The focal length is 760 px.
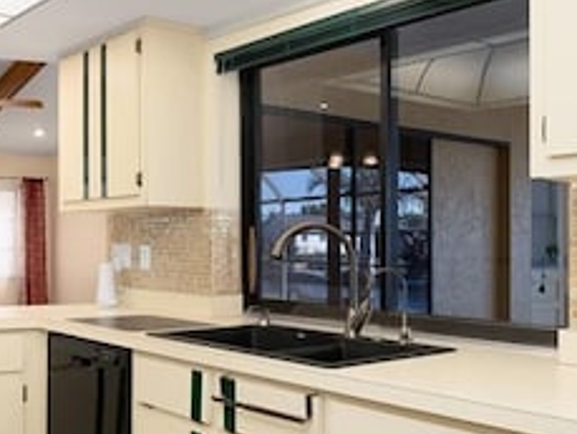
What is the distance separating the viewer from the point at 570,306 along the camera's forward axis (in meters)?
2.12

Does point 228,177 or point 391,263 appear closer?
point 391,263

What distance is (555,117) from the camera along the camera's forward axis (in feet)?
5.96

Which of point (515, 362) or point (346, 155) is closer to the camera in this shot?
point (515, 362)

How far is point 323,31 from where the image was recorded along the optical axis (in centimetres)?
283

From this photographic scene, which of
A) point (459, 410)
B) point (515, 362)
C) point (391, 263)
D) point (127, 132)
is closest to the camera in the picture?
point (459, 410)

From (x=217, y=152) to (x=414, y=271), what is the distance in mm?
962

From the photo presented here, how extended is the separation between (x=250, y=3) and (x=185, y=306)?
1307 millimetres

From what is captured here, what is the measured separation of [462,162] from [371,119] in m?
0.98

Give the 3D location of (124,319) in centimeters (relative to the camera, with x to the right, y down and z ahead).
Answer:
(-70, 43, 313)

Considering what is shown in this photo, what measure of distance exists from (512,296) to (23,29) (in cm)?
244

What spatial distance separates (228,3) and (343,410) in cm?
172

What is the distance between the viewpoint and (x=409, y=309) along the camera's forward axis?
9.30ft

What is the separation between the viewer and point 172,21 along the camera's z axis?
315cm

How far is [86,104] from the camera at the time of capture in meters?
3.39

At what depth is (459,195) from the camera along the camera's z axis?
4338mm

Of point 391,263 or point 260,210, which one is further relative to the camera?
point 260,210

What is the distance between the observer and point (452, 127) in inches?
170

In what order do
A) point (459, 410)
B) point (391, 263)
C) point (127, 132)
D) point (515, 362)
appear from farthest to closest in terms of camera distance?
point (127, 132)
point (391, 263)
point (515, 362)
point (459, 410)

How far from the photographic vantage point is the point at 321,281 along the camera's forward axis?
3.38 meters

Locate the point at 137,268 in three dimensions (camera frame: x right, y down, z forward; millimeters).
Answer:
(-752, 257, 3669)

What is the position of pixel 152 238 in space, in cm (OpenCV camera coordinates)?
(-66, 11, 358)

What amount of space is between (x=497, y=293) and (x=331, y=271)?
1.18 meters
